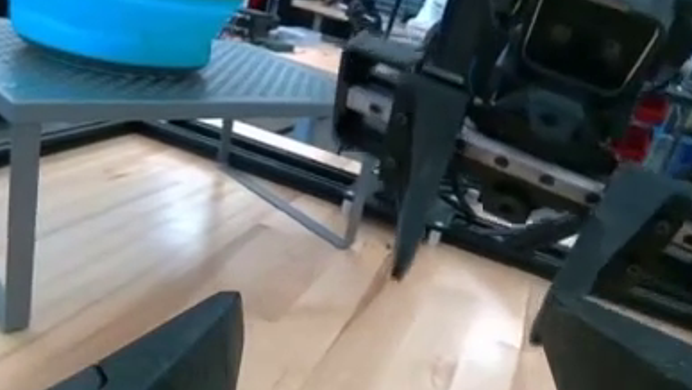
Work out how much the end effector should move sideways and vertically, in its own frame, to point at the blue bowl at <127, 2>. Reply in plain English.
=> Move 5.7 inches to the left and 2.4 inches up.
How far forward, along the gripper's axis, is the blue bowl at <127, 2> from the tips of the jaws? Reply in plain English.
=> 11.3 inches from the fingertips.
